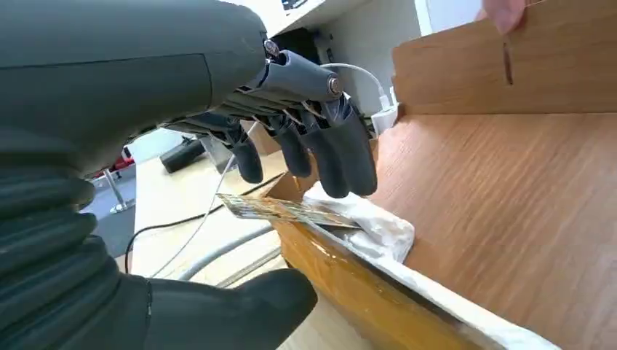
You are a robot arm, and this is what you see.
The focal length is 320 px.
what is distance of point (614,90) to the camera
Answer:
18.4 cm.
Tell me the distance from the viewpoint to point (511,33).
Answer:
21.7 cm.
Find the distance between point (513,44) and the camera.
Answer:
22.0 cm.
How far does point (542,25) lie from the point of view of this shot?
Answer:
19.9 cm.
